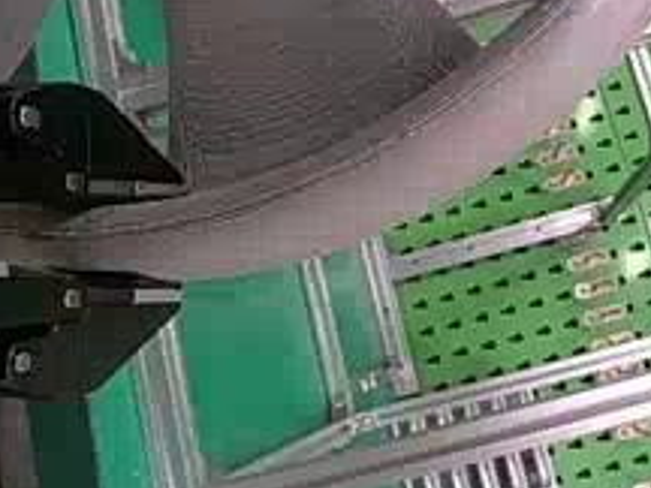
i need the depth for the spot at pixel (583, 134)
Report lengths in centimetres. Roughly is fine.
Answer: 113 cm
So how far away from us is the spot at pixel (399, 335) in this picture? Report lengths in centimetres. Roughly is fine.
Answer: 113 cm
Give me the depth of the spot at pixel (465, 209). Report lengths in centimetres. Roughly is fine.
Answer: 116 cm
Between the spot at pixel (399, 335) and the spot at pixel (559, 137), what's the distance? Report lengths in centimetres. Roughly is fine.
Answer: 46 cm
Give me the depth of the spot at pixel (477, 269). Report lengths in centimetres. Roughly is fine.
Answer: 114 cm
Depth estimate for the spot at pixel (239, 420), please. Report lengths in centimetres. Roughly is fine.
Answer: 48 cm
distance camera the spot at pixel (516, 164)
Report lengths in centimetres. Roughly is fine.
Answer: 115 cm
